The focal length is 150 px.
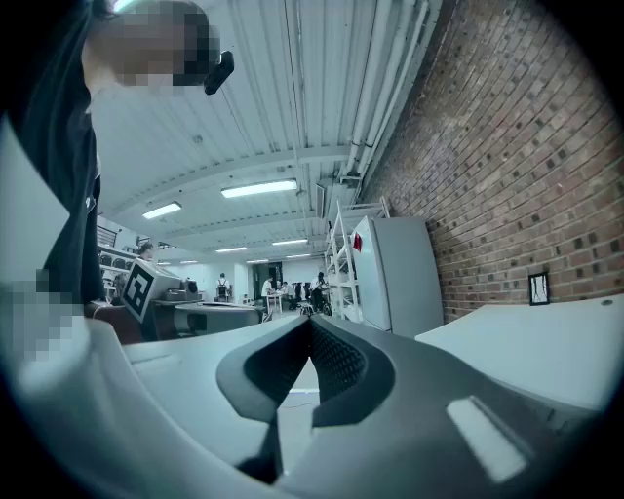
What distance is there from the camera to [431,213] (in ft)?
3.46

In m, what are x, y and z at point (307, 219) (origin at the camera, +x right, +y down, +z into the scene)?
(-0.096, -0.647, 3.774)

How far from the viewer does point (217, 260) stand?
403.5 centimetres

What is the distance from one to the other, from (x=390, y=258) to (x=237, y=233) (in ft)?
13.17

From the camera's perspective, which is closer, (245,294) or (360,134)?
(360,134)

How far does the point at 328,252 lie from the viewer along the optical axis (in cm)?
376.4

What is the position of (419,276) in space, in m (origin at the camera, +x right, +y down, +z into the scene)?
(0.835, 0.244, 0.970)

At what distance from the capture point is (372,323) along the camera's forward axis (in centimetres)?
108.3

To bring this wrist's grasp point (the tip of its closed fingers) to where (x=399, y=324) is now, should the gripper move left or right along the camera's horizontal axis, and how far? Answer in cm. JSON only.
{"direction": "right", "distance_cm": 63.6}

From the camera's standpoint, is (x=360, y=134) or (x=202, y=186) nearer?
(x=360, y=134)

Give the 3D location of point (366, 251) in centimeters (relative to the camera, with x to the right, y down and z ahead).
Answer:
(45.2, 6.0, 116.7)

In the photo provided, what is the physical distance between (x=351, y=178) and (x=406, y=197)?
995 millimetres

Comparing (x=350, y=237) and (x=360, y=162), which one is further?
(x=360, y=162)

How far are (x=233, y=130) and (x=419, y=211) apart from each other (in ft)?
7.74

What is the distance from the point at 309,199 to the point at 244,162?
1.64 m

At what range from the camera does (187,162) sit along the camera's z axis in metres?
1.72

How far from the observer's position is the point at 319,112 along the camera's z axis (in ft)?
4.66

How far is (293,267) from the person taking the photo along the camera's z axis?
4339 mm

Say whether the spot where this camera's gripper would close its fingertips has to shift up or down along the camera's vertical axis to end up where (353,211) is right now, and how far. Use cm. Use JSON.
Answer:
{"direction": "up", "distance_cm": 45.7}

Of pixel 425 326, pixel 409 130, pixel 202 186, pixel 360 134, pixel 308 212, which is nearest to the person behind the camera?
pixel 425 326

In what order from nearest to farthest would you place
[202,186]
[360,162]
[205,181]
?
[360,162] → [205,181] → [202,186]

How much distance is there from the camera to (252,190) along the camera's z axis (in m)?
2.10

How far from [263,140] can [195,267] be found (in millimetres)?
4343

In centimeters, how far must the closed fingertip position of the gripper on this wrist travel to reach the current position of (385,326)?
108.0

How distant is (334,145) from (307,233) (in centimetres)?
249.4

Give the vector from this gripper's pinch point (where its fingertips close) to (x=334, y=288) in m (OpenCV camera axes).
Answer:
(0.484, 0.845, 2.772)

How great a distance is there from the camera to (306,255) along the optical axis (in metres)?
4.28
